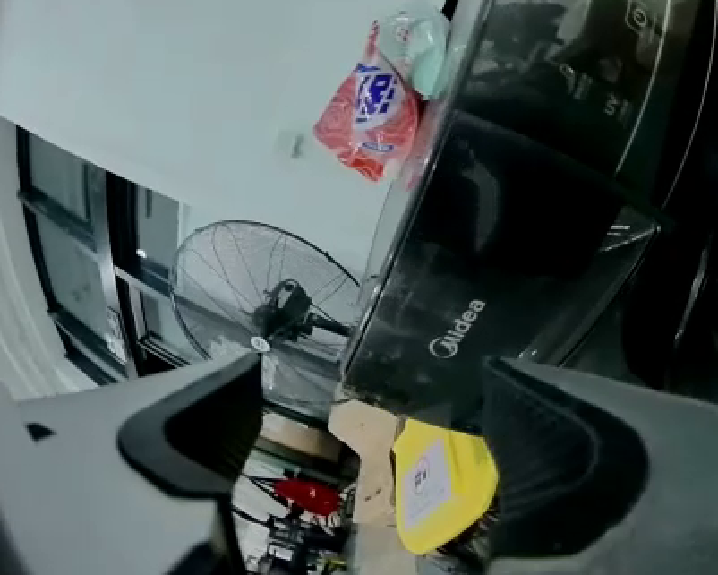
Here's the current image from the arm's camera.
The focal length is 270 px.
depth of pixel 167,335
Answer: 2.23 m from the camera.
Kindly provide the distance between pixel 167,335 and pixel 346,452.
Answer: I'd say 2.04 m.
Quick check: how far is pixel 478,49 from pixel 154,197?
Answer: Looks like 2.15 m.
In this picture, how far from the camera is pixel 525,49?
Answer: Depth: 0.08 m.
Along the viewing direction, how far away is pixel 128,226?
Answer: Pixel 128,226 sits about 1.69 m away.
